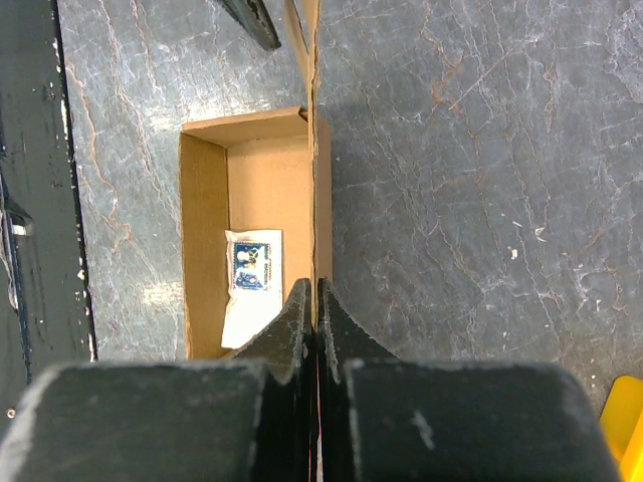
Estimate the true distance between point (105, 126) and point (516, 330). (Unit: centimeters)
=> 37 centimeters
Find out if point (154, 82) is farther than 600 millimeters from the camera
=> Nope
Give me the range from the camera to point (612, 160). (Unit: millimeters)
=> 293 millimeters
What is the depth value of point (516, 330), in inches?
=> 12 inches
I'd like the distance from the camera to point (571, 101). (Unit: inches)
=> 11 inches
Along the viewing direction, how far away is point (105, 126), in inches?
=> 13 inches
